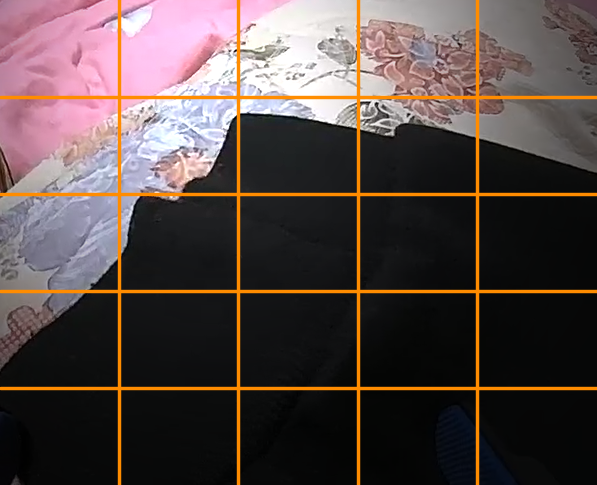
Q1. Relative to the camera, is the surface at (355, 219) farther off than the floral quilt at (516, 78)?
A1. No

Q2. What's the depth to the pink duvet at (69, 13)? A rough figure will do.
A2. Approximately 50 centimeters

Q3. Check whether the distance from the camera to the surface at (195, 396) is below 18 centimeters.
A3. Yes

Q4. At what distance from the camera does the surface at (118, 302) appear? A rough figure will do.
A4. Approximately 12 centimeters

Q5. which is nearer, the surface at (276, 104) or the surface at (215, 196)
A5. The surface at (215, 196)

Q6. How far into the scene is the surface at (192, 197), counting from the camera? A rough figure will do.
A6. Approximately 14 centimeters

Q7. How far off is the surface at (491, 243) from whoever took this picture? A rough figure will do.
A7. Approximately 13 centimeters

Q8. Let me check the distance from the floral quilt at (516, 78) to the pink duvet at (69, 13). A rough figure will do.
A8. Approximately 49 centimeters

